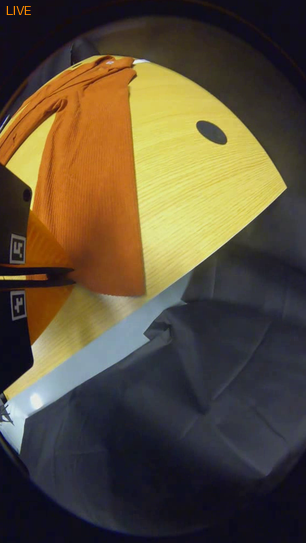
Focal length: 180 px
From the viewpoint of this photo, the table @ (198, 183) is 7 in away.
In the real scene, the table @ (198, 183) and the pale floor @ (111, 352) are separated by 34 in, point to point.
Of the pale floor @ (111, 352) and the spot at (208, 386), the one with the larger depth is the pale floor @ (111, 352).
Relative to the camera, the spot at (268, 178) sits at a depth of 8 in.
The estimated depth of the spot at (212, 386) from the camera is 13 in.
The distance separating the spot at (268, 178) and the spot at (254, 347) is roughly 15 in.
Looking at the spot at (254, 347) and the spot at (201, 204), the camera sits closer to the spot at (201, 204).
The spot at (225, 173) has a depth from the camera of 7 in.
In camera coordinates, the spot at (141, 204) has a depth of 6 in.
